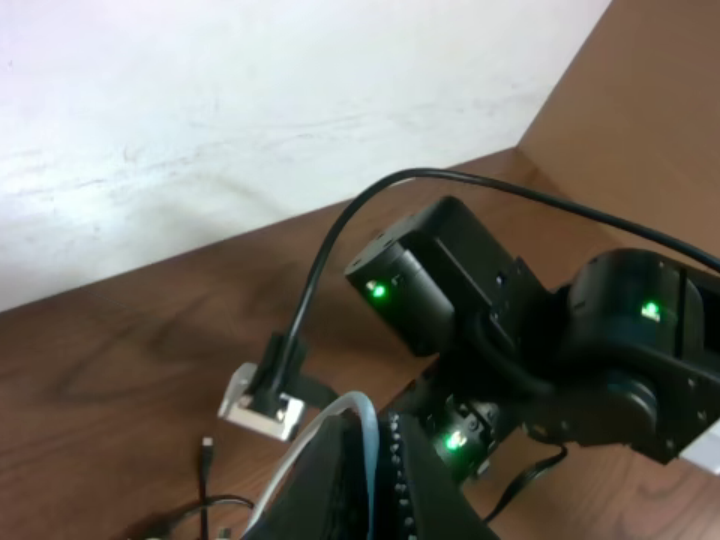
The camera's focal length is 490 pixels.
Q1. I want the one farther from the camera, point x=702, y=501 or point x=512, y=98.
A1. Point x=512, y=98.

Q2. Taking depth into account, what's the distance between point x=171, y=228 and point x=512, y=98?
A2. Approx. 60.5 centimetres.

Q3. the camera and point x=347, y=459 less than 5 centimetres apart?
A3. No.

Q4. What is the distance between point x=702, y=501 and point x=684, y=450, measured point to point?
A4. Approx. 55.2 centimetres.

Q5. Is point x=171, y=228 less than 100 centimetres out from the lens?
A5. Yes.

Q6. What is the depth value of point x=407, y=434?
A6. Approx. 8.2 centimetres.

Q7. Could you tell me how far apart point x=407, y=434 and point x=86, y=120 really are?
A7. Approx. 40.2 centimetres.

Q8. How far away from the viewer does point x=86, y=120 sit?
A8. Approx. 38.4 centimetres.

